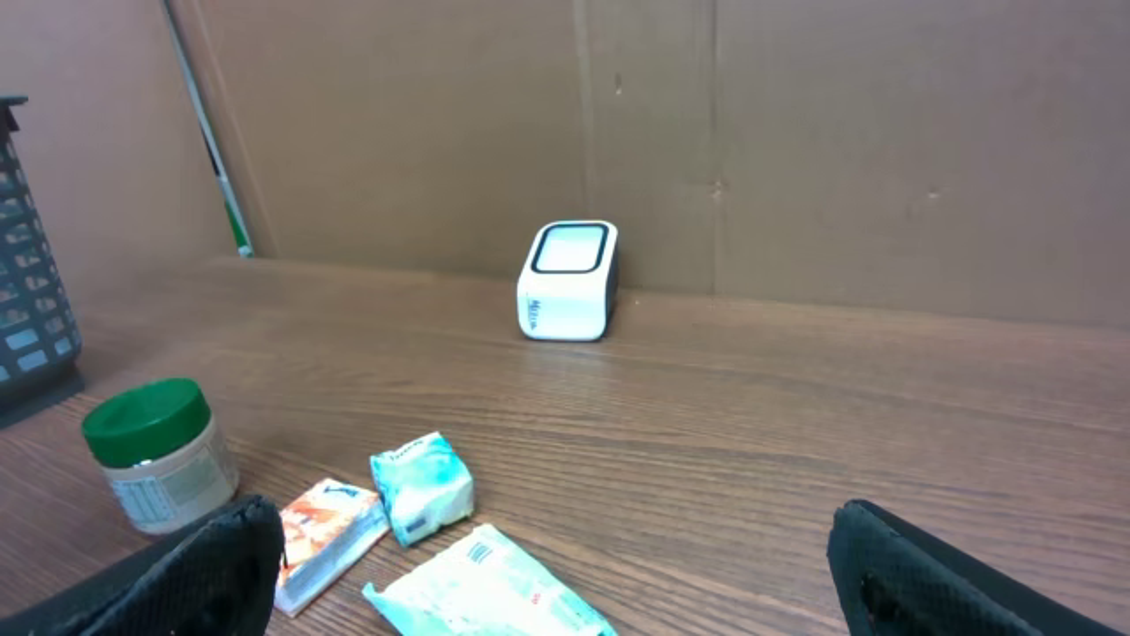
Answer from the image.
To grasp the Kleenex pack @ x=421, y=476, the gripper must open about 53 millimeters.
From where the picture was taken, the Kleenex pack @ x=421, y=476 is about 354 millimeters away.
